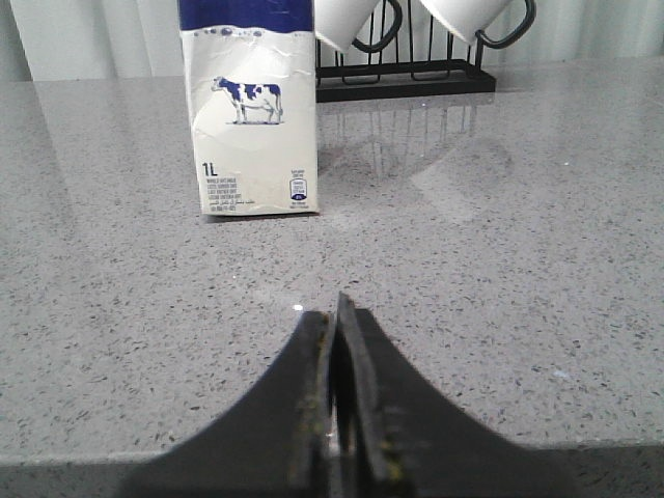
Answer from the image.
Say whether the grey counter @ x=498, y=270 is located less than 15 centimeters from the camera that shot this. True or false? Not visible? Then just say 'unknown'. false
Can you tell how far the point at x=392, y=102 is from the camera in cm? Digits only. 57.5
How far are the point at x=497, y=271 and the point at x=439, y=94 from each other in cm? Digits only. 37.4
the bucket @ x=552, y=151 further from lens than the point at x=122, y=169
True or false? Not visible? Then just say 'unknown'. unknown
